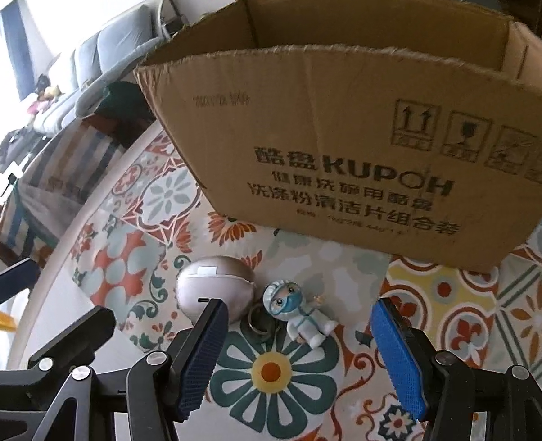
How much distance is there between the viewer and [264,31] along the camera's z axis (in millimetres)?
215

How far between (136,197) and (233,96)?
232 millimetres

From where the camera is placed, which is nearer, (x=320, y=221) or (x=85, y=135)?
(x=320, y=221)

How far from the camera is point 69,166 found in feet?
1.193

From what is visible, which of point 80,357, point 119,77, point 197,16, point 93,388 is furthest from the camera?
point 197,16

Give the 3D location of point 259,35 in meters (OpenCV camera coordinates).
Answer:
(-0.016, -0.174, 0.221)

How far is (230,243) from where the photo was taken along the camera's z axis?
23.2 cm

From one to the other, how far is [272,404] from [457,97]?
0.636 feet

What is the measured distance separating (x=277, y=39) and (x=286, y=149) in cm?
15.4

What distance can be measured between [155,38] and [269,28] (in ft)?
5.945

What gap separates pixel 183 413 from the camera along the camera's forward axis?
6.2cm

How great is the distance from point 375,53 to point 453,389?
0.107m

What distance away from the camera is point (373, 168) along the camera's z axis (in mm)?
124

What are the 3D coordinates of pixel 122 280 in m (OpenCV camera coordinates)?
(-0.146, 0.056, 0.239)

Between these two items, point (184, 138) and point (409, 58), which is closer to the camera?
point (409, 58)

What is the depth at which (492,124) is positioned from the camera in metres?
0.074

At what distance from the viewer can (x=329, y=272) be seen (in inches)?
7.76

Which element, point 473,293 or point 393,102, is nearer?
point 393,102

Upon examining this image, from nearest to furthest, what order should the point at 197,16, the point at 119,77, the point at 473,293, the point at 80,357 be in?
the point at 80,357 < the point at 473,293 < the point at 119,77 < the point at 197,16

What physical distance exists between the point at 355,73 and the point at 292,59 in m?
0.024

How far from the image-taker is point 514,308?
140mm

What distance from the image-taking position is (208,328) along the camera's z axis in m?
0.097

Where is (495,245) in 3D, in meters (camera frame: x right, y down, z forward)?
(0.134, 0.014, 0.127)
